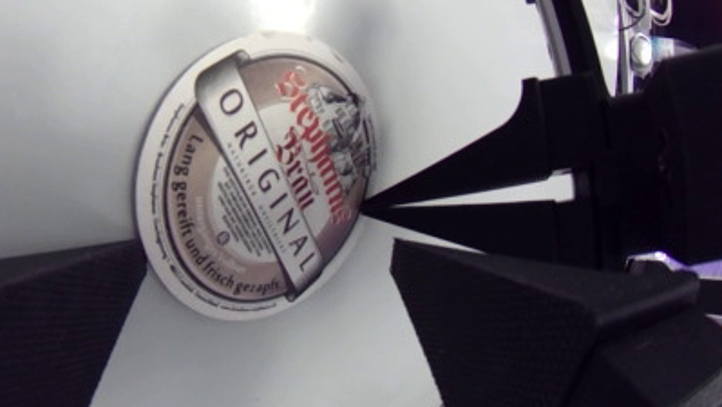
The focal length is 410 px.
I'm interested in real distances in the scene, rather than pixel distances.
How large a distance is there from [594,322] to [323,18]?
123mm

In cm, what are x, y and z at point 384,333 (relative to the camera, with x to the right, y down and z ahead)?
(1.5, 7.1, 21.8)

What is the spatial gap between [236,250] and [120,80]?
6.5 cm

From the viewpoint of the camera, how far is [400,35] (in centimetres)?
16.4

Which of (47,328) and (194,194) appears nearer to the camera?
(47,328)

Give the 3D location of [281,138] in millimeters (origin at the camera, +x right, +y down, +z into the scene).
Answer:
(-26, -21, 130)

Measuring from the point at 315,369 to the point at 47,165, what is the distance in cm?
14.7

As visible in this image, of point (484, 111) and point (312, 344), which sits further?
point (484, 111)

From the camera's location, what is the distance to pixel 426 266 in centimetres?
9.7

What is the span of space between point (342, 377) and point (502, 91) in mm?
196

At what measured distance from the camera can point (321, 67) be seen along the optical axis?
5.30 inches

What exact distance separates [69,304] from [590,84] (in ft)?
0.490

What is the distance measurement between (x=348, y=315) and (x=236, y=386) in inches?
2.40

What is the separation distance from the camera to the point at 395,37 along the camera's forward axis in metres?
0.162

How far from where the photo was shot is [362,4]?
14.3 cm

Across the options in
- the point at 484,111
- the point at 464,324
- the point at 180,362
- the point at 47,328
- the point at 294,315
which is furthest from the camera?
the point at 484,111

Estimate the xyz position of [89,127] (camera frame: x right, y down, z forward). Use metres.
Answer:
(-0.067, -0.018, 0.085)

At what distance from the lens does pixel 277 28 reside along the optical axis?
0.389ft

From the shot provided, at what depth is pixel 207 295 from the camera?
0.410ft

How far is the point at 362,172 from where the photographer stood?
16.3cm

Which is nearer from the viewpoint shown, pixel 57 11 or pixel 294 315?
pixel 57 11

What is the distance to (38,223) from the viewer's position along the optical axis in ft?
0.265

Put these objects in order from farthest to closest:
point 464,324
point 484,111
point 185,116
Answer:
1. point 484,111
2. point 185,116
3. point 464,324
